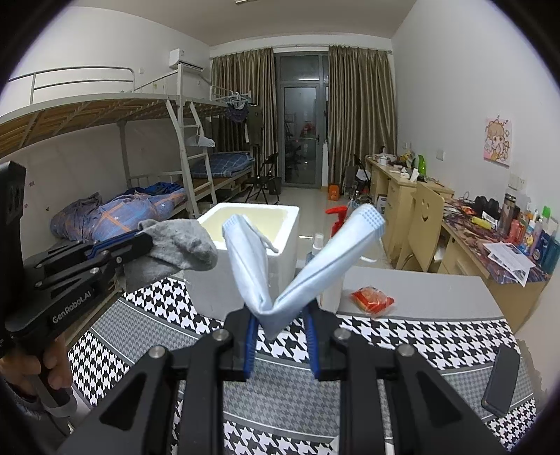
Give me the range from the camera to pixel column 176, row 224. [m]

0.18 m

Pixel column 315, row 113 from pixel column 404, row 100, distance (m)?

1.56 m

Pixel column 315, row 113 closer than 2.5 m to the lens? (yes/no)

no

